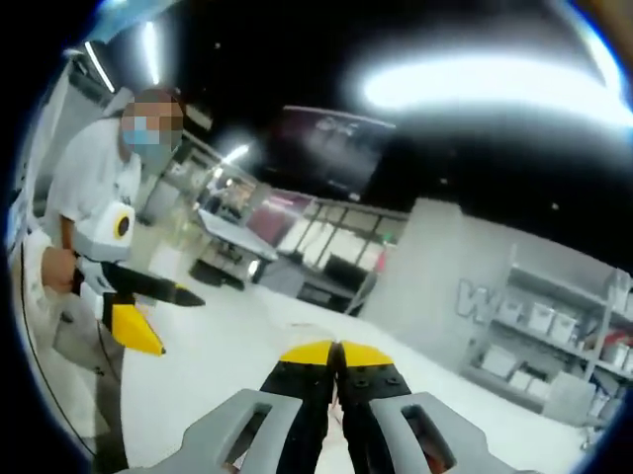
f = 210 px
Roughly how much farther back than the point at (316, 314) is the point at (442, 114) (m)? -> 1.15
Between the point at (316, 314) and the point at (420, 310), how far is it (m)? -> 2.24
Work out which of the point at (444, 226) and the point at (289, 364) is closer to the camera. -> point at (289, 364)
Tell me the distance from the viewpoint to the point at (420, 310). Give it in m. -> 2.55
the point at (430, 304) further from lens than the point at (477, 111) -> yes
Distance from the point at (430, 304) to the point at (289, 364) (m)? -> 2.88
